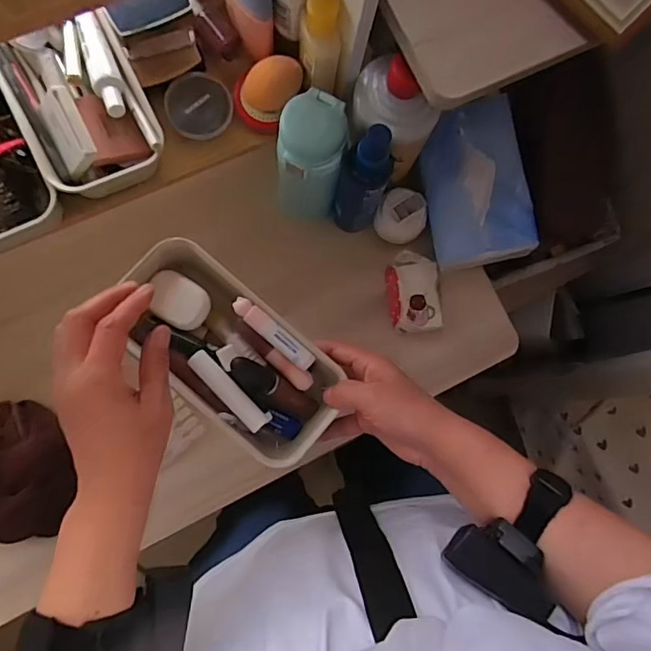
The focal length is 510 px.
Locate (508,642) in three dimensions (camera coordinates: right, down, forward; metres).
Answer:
(0.084, 0.145, 0.233)

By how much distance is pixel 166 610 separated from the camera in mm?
351

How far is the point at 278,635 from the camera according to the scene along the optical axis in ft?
1.085

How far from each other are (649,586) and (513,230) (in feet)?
1.109

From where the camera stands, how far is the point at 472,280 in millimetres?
603

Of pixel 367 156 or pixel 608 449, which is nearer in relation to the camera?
pixel 367 156

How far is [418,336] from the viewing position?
565 millimetres

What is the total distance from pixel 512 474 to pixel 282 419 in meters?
0.190

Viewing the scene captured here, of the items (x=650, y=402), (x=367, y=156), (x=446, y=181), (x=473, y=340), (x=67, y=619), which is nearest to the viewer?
(x=67, y=619)

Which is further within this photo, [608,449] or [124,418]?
[608,449]

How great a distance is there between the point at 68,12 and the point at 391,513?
1.388 ft

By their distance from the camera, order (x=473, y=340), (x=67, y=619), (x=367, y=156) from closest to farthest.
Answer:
(x=67, y=619) < (x=367, y=156) < (x=473, y=340)

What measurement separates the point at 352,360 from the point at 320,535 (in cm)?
14.7

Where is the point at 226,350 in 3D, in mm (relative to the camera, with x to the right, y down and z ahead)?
(-80, 20, 414)

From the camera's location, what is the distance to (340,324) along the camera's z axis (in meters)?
0.578

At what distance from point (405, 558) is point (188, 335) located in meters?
0.244

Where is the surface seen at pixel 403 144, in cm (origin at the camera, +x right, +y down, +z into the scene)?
(7.3, -16.8, 47.6)

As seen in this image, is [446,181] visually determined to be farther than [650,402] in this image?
No

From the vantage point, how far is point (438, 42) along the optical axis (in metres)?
0.377

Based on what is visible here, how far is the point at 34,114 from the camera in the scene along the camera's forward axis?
16.61 inches

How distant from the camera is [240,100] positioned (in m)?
0.475

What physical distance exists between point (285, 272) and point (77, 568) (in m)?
0.353

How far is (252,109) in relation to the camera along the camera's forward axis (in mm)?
476
